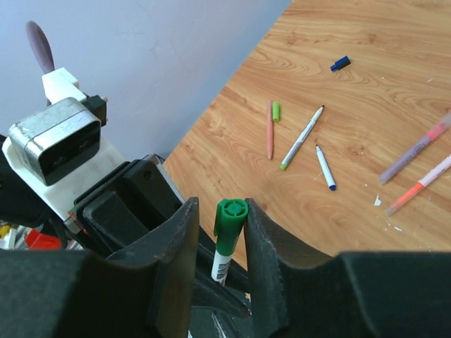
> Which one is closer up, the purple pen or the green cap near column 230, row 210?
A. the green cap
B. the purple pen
A. the green cap
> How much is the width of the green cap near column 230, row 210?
14 millimetres
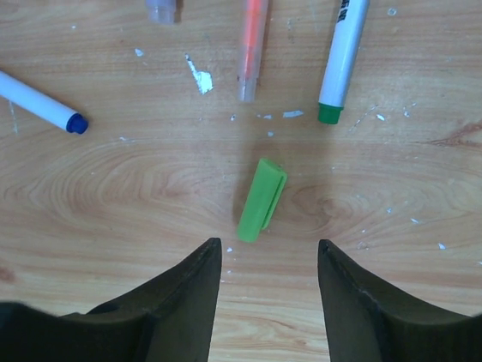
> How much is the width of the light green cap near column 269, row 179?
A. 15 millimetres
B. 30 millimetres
A. 15 millimetres
